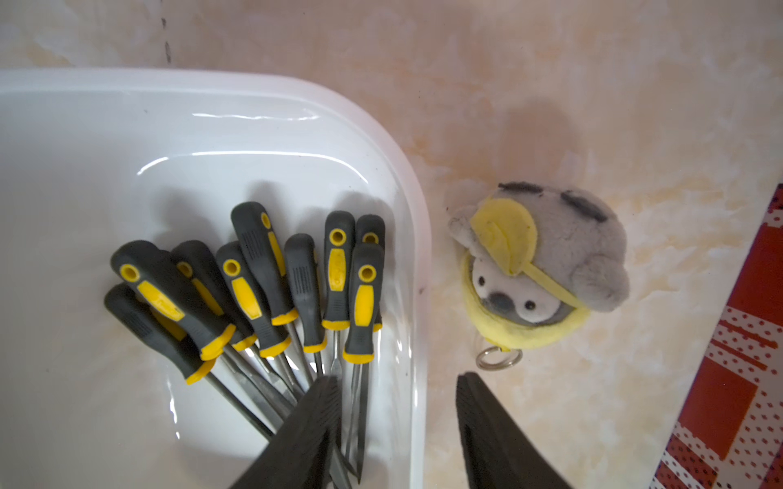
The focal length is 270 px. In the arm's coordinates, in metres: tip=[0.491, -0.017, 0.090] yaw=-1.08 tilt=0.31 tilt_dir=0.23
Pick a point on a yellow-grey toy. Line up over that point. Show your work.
Yellow-grey toy: pixel (542, 238)
Spot straight below the gripper: (385, 314)
Offset right in the picture ~ 0.061 m
Offset up in the picture ~ 0.049 m
Picture right, in the arm's axes = (cos(yaw), sin(yaw)) = (cos(-1.08), sin(-1.08)) = (0.471, -0.882)
Picture up, in the arm's axes = (-sin(yaw), cos(yaw)) = (0.882, 0.471)
Move = offset right * picture right + offset up * picture up = 0.061 * (0.471, -0.882) + 0.049 * (0.882, 0.471) = (0.072, -0.031) m
Goal = tip + move = (0.491, -0.017) + (0.072, -0.031) = (0.563, -0.048) m
Length of the move = sqrt(0.072**2 + (-0.031)**2) = 0.078 m
Lined up already (within 0.02 m)? 0.078 >= 0.02, so no
